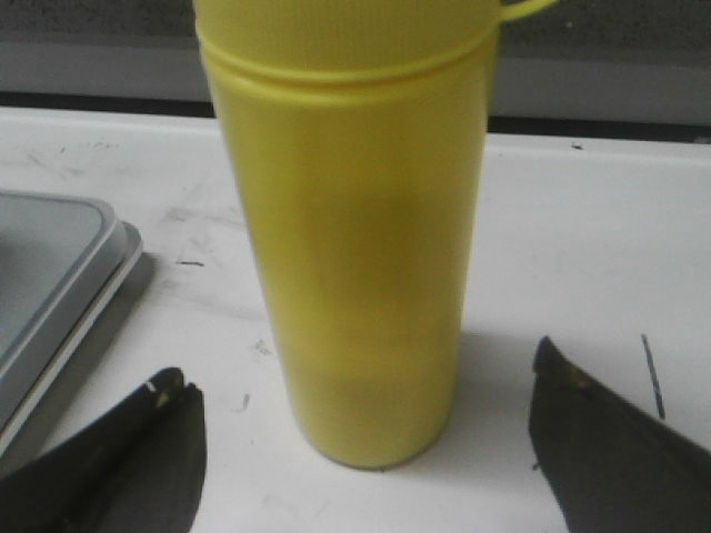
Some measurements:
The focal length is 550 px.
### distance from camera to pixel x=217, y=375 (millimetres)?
~223 millimeters

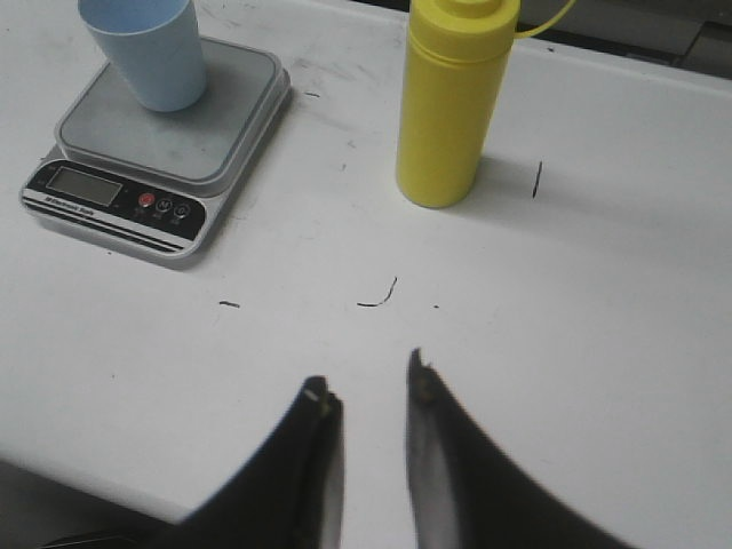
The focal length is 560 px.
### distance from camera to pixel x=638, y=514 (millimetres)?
~334 millimeters

